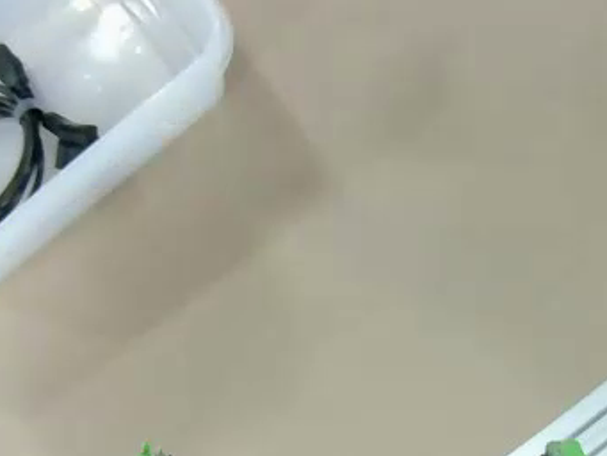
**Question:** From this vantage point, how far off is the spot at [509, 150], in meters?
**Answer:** 0.495 meters

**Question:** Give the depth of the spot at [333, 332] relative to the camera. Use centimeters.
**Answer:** 48.3 centimeters

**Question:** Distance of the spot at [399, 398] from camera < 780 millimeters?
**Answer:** yes

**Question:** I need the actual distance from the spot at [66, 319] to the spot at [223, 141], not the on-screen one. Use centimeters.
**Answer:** 18.9 centimeters

